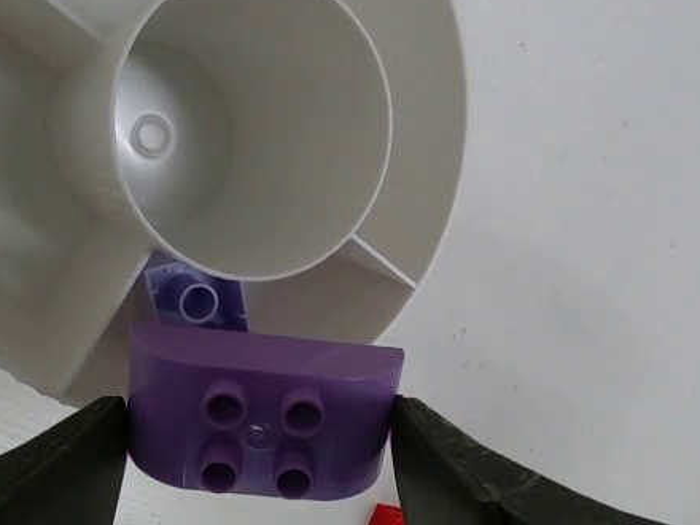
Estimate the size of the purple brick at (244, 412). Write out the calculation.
Physical span ≈ 5.7 cm
Edge pixels: (129, 401), (387, 427)
Apparent span = √((387 - 129)² + (427 - 401)²) = 259 px
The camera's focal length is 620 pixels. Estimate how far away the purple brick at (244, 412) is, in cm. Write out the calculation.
Depth = focal length · physical span / apparent span = 620 · 5.7 / 259 = 13.6 cm
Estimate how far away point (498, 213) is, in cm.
31.1
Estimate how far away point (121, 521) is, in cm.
26.8
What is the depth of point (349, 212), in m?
0.141
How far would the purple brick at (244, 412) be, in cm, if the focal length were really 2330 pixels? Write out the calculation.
Depth = focal length · physical span / apparent span = 2330 · 5.7 / 259 = 51.3 cm
